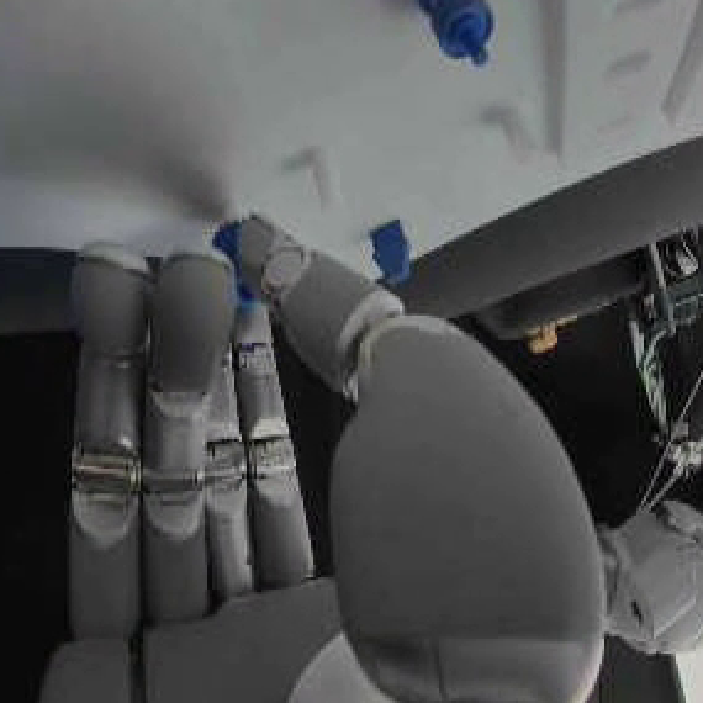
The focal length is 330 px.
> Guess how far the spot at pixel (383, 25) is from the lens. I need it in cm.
about 7.1 centimeters
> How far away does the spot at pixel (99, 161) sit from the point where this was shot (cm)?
about 7.4 centimeters
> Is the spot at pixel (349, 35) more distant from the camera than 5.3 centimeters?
yes
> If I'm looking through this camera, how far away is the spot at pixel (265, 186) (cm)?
about 11.8 centimeters
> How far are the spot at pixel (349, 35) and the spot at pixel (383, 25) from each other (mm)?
about 9 millimeters
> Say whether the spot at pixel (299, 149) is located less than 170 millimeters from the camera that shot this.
yes
